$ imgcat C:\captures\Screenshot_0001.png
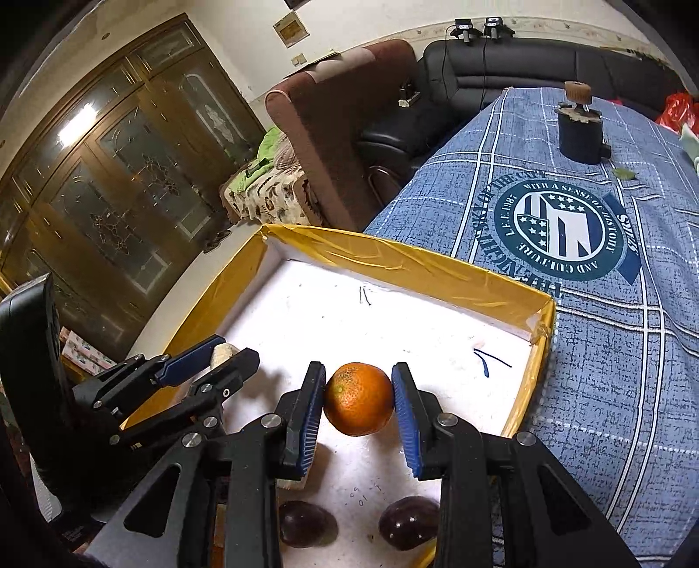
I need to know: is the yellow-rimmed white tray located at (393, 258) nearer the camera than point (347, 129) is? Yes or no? Yes
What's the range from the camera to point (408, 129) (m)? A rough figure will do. 0.98 metres
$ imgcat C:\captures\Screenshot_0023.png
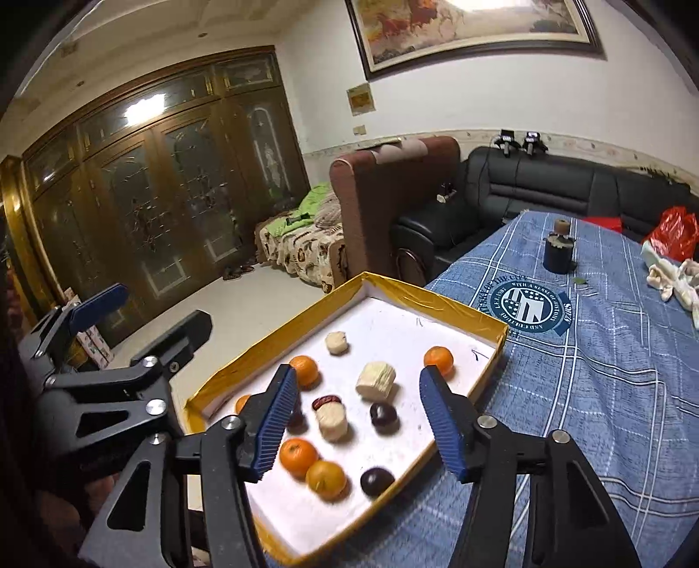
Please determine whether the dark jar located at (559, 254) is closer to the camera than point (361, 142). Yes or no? Yes
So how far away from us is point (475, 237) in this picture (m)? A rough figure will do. 1.36 metres
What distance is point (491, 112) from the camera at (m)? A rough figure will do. 1.27 metres
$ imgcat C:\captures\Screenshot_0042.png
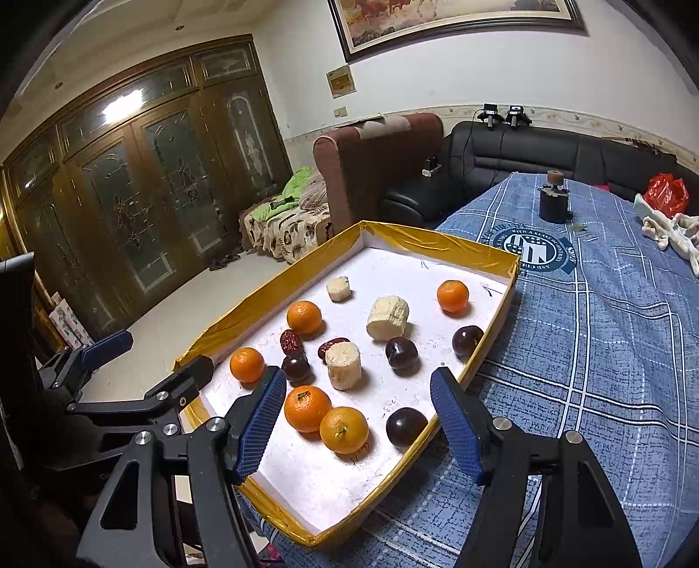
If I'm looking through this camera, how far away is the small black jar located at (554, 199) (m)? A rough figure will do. 0.36 metres
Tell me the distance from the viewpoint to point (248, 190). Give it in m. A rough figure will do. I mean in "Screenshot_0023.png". 2.70 metres
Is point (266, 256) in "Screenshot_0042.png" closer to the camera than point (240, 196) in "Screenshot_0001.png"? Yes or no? No
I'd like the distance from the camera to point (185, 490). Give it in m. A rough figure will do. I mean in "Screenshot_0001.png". 0.04 metres
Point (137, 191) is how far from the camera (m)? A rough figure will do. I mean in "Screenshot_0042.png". 1.85 metres
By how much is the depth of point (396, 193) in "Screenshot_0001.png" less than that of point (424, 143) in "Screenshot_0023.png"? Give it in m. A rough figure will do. 0.18 metres
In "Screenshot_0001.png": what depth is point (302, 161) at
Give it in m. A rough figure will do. 1.12 metres
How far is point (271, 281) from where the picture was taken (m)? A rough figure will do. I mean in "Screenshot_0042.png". 0.30 metres
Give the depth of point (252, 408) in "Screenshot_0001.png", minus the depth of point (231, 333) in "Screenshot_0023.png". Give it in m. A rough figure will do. -1.62 metres
